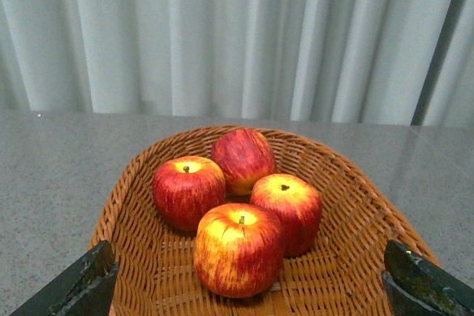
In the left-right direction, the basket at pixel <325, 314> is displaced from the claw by 7.5cm to the right.
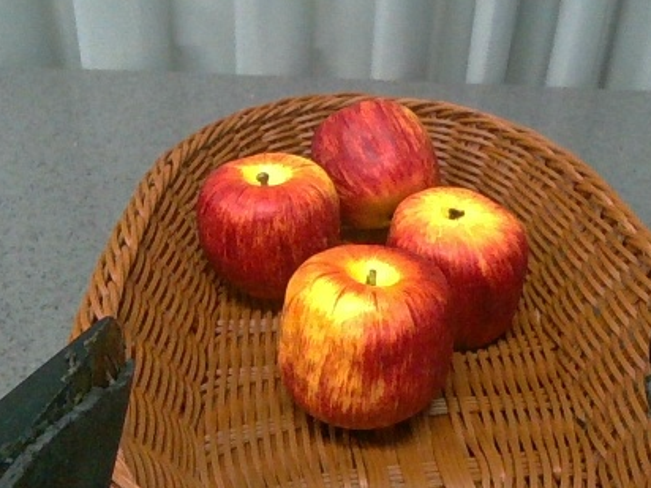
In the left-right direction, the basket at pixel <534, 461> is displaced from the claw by 7.5cm to the right.
